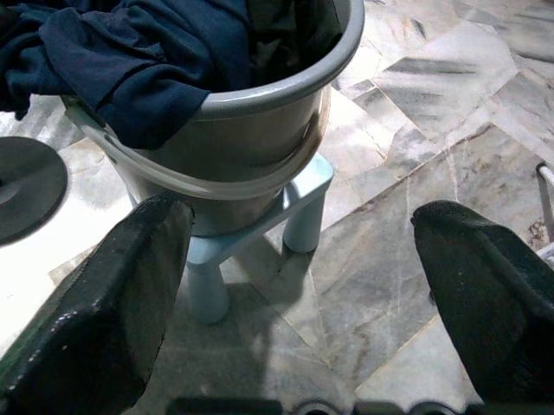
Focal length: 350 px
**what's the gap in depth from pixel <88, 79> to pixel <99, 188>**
611 millimetres

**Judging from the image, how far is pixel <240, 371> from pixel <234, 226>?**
344 millimetres

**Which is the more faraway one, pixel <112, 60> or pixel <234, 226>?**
pixel <234, 226>

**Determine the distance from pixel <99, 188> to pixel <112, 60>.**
685 millimetres

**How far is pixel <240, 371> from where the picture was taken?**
670 millimetres

